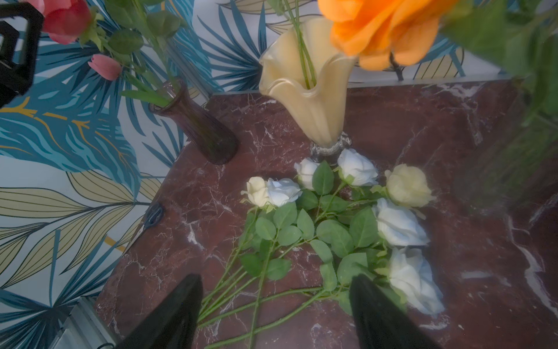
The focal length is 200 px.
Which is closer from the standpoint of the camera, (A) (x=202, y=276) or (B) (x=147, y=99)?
(B) (x=147, y=99)

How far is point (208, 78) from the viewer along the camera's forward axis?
0.74 meters

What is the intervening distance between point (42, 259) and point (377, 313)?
750 mm

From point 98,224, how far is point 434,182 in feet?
2.72

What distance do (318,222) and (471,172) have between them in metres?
0.23

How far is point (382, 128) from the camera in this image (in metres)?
0.42

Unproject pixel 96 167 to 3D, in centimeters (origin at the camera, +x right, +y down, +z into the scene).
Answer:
(-49.5, -0.9, 54.6)

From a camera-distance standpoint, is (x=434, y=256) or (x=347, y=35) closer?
(x=347, y=35)

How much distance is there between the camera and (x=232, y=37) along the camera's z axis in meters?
0.55

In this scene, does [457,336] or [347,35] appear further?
[457,336]

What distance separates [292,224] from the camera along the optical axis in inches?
15.35

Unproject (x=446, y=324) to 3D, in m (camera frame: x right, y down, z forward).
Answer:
(0.232, 0.191, 0.263)

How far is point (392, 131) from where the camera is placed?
0.41m

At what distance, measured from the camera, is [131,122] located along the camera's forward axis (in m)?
0.60

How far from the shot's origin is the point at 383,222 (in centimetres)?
29.5

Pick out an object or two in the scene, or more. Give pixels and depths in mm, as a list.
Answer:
- pink bud (104, 67): 364 mm

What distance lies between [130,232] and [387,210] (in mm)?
746

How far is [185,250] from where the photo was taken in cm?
48.7
